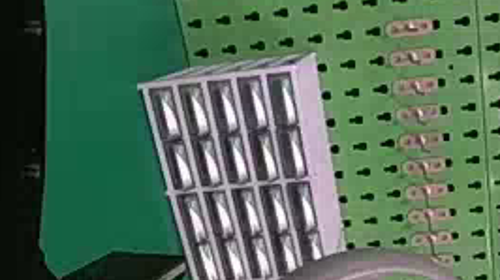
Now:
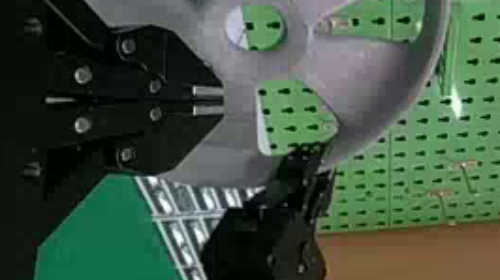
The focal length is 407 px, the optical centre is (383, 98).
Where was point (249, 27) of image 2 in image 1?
[345, 223]
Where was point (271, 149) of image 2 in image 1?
out of view
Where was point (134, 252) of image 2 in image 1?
out of view
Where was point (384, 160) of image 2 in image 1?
out of view
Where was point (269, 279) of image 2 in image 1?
out of view
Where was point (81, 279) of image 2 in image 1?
out of view
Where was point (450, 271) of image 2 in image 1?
out of view
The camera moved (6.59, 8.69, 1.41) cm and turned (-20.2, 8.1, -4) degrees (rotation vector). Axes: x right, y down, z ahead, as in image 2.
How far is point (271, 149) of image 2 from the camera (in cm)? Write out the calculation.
Match in image 1: out of view, so can't triangulate
Depth by eye ≈ 93.5 cm
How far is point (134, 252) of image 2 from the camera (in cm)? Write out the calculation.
Match in image 1: out of view, so can't triangulate
Depth by eye ≈ 75.9 cm
